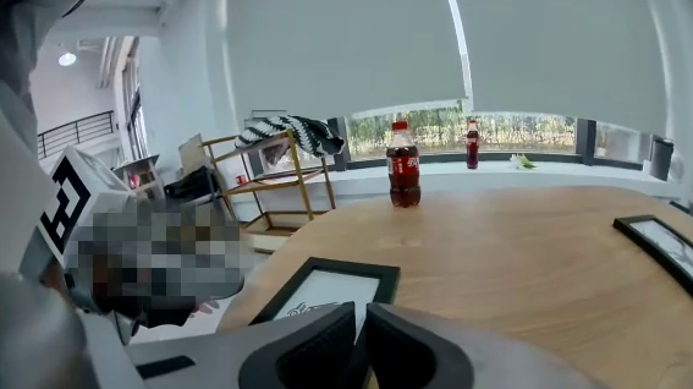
Operator: From end to end, how long is the cola bottle @ (402, 151)? [m] Reply in plain English.
Robot: The true length of the cola bottle @ (402, 151), not its pixel size, is 0.159 m.
Operator: Test: the cola bottle @ (402, 151) width greater than 0.08 m? Yes or no?
Robot: No
Operator: Along the viewing direction, how far away is the cola bottle @ (402, 151)? [m] Reply in plain English.
Robot: The distance between the lens and the cola bottle @ (402, 151) is 0.313 m.
